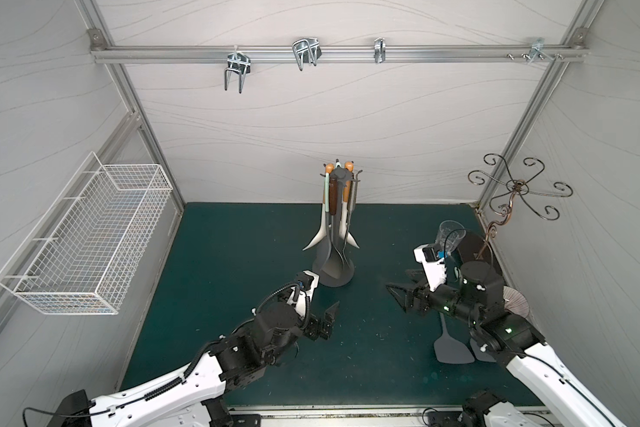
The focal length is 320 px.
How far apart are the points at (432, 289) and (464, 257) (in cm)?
49.3
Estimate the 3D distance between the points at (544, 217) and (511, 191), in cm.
11.2
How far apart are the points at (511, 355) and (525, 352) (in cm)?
2.3
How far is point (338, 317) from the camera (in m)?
0.712
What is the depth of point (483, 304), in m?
0.550
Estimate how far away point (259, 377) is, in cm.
56.5
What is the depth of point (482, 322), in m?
0.562
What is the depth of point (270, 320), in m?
0.539
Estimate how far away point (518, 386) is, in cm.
51.9
